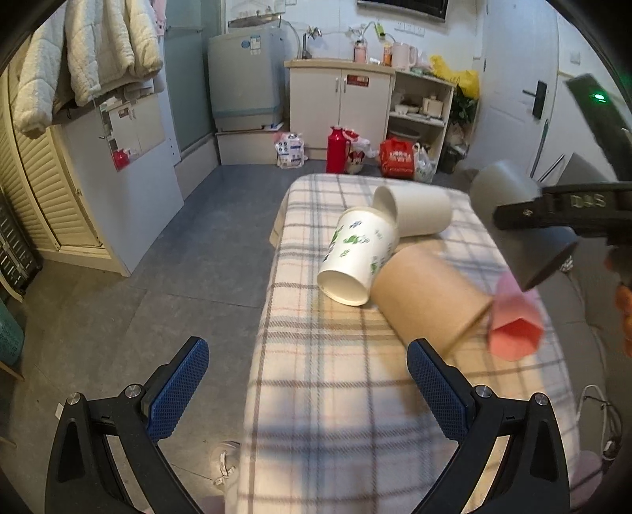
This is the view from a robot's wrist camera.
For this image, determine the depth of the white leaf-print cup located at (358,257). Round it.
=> approximately 8 in
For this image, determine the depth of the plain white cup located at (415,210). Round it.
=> approximately 11 in
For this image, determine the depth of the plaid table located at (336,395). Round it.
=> approximately 7 in
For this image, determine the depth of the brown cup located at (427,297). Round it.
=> approximately 7 in
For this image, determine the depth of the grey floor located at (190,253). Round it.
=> approximately 41 in
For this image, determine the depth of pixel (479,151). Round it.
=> approximately 56 in
